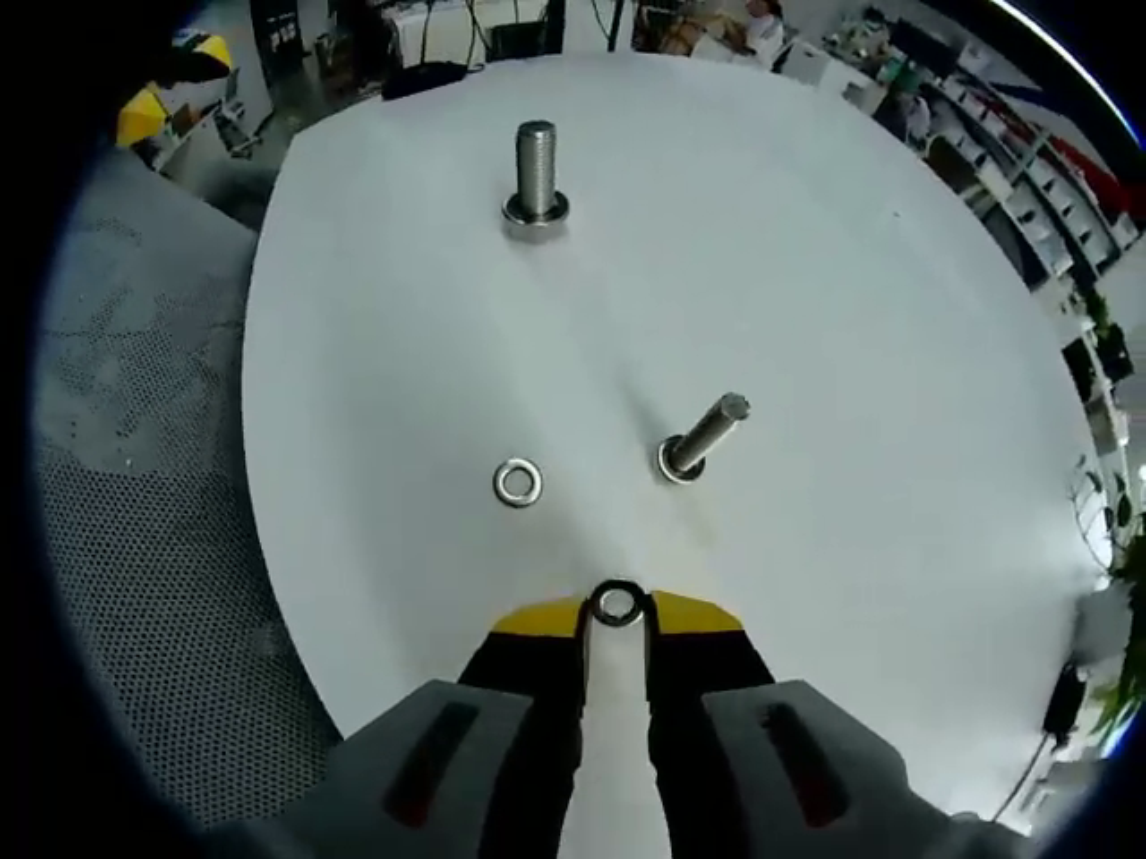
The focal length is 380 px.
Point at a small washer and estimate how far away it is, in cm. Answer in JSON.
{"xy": [520, 500], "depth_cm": 14.3}
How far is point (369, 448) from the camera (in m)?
0.143
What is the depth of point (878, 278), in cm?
22.5
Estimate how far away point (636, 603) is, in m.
0.131
